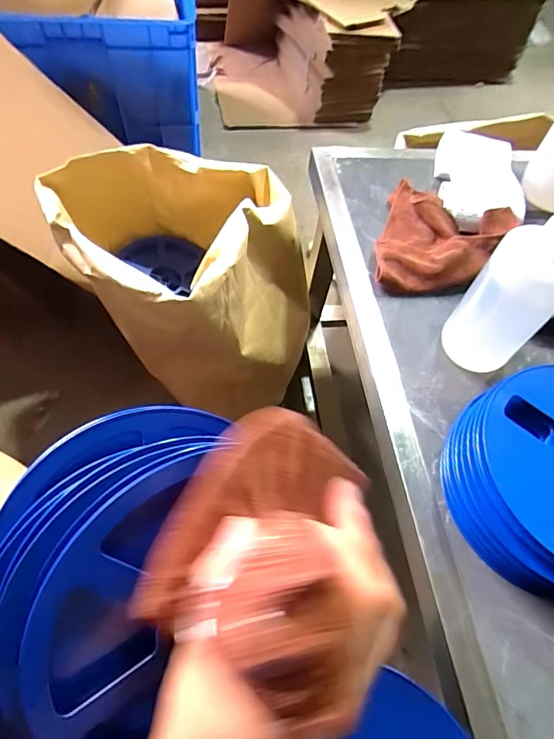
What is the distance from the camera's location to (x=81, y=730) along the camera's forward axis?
0.210m

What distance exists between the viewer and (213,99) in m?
1.374

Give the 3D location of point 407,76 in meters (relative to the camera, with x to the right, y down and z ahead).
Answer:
(0.409, -0.919, 1.433)

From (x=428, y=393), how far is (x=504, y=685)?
0.775 ft

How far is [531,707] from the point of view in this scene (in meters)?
0.322

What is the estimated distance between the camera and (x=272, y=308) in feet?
2.123

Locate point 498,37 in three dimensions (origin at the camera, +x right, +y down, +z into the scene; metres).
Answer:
(0.659, -0.986, 1.361)

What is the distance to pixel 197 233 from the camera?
0.772 meters

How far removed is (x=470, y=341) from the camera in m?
0.448

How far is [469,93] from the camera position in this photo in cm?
144.2

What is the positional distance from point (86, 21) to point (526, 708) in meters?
1.177

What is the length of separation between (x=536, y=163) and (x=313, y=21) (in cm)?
99.3

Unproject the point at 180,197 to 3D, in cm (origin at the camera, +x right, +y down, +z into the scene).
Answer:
(-14.8, -26.3, 70.1)

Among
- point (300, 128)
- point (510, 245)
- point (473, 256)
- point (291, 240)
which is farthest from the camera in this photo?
point (300, 128)

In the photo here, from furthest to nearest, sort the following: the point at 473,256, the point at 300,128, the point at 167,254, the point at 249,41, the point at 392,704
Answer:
the point at 249,41
the point at 300,128
the point at 167,254
the point at 473,256
the point at 392,704

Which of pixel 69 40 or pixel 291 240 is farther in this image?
pixel 69 40

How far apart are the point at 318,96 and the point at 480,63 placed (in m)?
0.563

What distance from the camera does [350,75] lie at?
1.257 meters

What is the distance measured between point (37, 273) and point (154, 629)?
0.706 metres

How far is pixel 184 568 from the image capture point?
20.0 centimetres

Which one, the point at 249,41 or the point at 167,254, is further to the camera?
the point at 249,41

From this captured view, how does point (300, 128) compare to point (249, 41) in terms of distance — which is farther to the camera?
point (249, 41)
